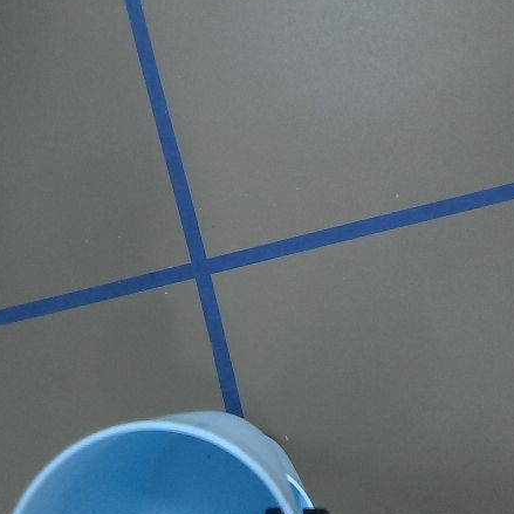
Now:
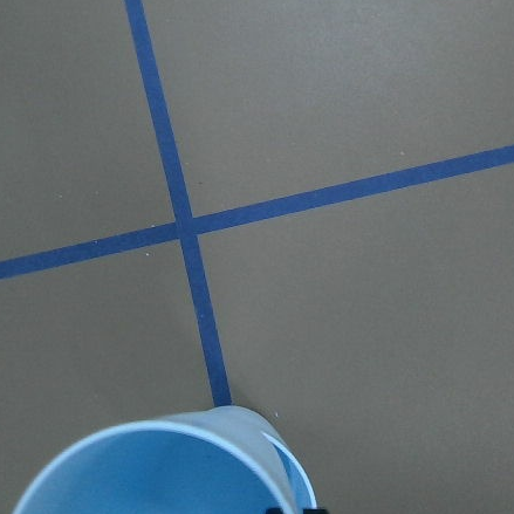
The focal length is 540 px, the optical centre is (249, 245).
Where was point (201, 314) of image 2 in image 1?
[216, 347]
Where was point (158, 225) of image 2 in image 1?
[175, 266]
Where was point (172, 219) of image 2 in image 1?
[188, 260]
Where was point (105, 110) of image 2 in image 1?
[125, 161]
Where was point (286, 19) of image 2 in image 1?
[288, 73]
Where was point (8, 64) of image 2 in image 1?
[36, 121]
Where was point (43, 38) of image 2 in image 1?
[67, 96]
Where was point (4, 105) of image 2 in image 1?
[33, 159]
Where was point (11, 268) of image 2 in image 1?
[44, 308]
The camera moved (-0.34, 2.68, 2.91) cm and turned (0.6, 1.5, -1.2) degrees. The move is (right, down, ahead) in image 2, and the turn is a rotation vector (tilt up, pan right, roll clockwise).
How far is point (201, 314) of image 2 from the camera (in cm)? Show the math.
Same point in image 1: (216, 347)
Lens distortion: small
Corrected for the turn = (216, 347) rotated by (-0.6, -1.5, 1.2) degrees = (200, 352)
Parallax in y = 352 - 314 = 38 px
Pixels from centre = 352 - 245 = 107 px
Depth = (focal length * move down - pixels from centre * move ahead) / parallax = (540 * 2.68 - 107 * 2.91) / 38 = (1447.2 - 311.37) / 38 = 1135.83 / 38 = 29.9 cm
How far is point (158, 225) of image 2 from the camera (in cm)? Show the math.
Same point in image 1: (175, 266)
Lens distortion: small
Corrected for the turn = (175, 266) rotated by (-0.6, -1.5, 1.2) degrees = (160, 270)
Parallax in y = 270 - 225 = 45 px
Pixels from centre = 270 - 245 = 25 px
Depth = (focal length * move down - pixels from centre * move ahead) / parallax = (540 * 2.68 - 25 * 2.91) / 45 = (1447.2 - 72.75) / 45 = 1374.45 / 45 = 30.5 cm
